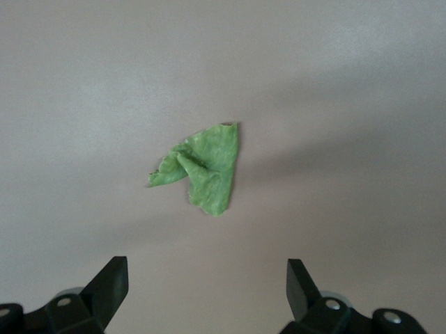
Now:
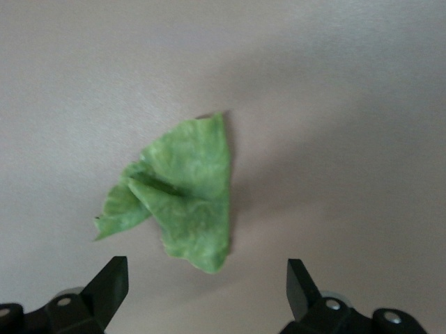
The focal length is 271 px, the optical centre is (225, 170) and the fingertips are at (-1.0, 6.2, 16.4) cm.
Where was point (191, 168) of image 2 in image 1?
[214, 152]
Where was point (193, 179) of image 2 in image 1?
[214, 159]
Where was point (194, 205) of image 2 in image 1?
[212, 174]
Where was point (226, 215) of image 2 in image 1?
[230, 183]
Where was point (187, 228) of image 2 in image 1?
[205, 187]
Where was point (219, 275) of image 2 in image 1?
[219, 220]
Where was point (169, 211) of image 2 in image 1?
[197, 175]
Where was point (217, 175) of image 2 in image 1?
[229, 158]
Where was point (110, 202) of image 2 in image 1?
[164, 164]
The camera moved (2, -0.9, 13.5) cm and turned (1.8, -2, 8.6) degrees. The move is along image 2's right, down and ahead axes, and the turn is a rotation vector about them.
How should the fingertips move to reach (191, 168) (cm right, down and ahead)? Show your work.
In image 1: (214, 152)
Lens distortion: small
Without the rotation = (214, 152) rotated by (-1.8, 2, -8.6) degrees = (222, 162)
Disparity in x = 222 - 191 = 31 px
Pixels from centre = 222 - 225 = -3 px
Depth = (focal length * move right - pixels from centre * move ahead) / disparity = (271 * 2 - (-3) * 13.5) / 31 = (542 - (-40.5)) / 31 = 582.5 / 31 = 18.8 cm
Right of the camera = (x - centre x) * depth / focal length = (191 - 225) * 18.8 / 271 = -2.4 cm
Down from the camera = (y - centre y) * depth / focal length = (168 - 170) * 18.8 / 271 = -0.1 cm
From the fingertips = (right, down, depth) - fingertips = (-2.4, -0.1, 18.8) - (-1.0, 6.2, 16.4) = (-1.4, -6.3, 2.4) cm
Between the fingers? no
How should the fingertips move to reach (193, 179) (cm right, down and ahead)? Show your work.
In image 1: (214, 159)
Lens distortion: small
Without the rotation = (214, 159) rotated by (-1.8, 2, -8.6) degrees = (223, 169)
Disparity in x = 223 - 193 = 30 px
Pixels from centre = 223 - 225 = -2 px
Depth = (focal length * move right - pixels from centre * move ahead) / disparity = (271 * 2 - (-2) * 13.5) / 30 = (542 - (-27)) / 30 = 569 / 30 = 19.0 cm
Right of the camera = (x - centre x) * depth / focal length = (193 - 225) * 19.0 / 271 = -2.2 cm
Down from the camera = (y - centre y) * depth / focal length = (179 - 170) * 19.0 / 271 = 0.6 cm
From the fingertips = (right, down, depth) - fingertips = (-2.2, 0.6, 19.0) - (-1.0, 6.2, 16.4) = (-1.2, -5.6, 2.6) cm
Between the fingers? no
